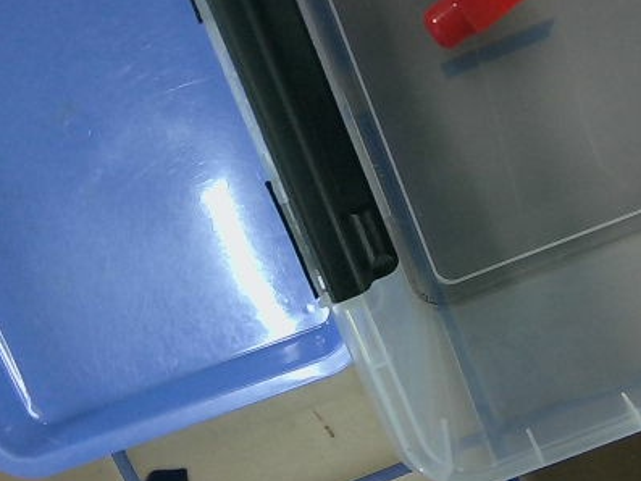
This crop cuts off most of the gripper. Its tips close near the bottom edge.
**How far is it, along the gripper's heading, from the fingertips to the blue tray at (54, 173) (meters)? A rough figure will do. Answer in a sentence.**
The remaining forward travel before the fingers are even with the blue tray at (54, 173) is 0.31 m.

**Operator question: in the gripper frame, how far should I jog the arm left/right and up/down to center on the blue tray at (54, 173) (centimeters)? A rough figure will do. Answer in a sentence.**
The gripper should go 21 cm to the left and 5 cm up.

